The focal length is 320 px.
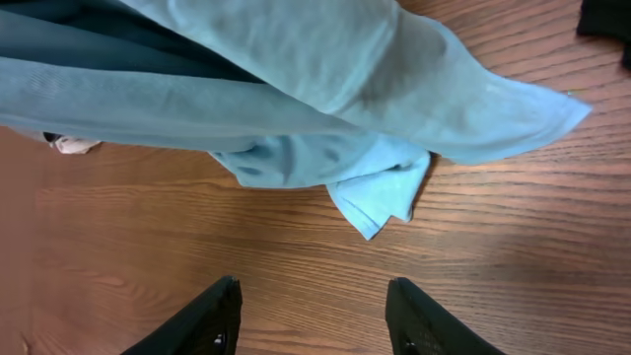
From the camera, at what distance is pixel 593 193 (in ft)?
0.674

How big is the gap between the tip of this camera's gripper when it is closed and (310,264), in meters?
0.240

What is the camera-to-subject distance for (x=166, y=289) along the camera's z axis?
46.9 cm

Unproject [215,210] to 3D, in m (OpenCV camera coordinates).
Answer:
(-0.125, 0.044, 0.411)

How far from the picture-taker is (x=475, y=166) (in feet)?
0.802

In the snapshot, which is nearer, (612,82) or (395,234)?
(612,82)

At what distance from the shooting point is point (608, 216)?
0.659 ft

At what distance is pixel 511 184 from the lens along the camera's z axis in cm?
23.1

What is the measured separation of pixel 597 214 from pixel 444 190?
9.5cm

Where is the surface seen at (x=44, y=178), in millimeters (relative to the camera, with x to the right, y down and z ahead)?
(-651, 7, 770)

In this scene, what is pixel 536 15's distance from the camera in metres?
0.225

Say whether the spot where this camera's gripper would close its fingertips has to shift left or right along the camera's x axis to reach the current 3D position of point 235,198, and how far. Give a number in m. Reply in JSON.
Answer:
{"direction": "left", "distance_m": 0.095}

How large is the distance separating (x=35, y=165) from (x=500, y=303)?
102.9 cm

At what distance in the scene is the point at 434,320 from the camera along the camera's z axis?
6.5cm

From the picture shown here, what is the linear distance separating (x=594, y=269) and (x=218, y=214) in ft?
1.196

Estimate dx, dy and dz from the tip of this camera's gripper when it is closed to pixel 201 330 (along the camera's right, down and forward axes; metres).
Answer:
(-0.023, -0.003, -0.029)

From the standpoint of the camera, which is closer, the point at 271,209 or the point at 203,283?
the point at 271,209

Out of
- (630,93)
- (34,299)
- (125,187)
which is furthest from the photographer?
(34,299)

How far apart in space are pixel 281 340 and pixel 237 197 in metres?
0.169

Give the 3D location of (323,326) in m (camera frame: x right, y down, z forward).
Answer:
(0.011, 0.150, 0.317)

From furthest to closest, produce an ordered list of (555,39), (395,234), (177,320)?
(395,234), (555,39), (177,320)

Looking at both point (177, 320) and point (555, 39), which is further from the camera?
point (555, 39)

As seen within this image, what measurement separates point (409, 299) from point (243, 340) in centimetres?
36.2

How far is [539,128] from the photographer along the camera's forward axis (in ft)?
0.716

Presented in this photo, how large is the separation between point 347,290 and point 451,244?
0.107m

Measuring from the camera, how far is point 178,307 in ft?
1.481

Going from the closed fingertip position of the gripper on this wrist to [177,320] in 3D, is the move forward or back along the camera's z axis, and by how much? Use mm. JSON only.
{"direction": "back", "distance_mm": 30}
